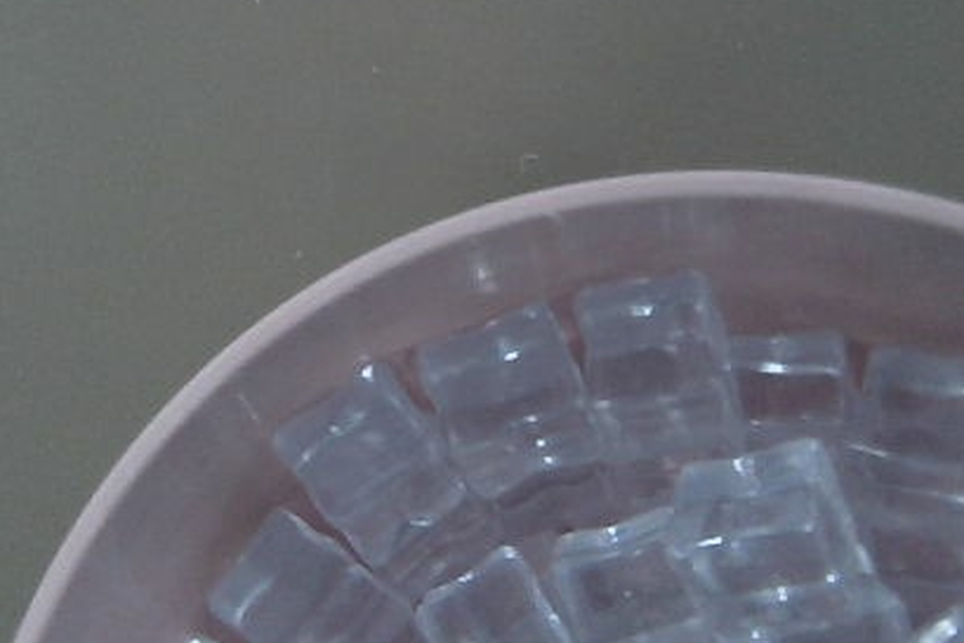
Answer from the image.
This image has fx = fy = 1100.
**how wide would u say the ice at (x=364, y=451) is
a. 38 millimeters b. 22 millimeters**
b.

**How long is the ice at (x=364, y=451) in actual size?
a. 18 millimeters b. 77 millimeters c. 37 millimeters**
c.

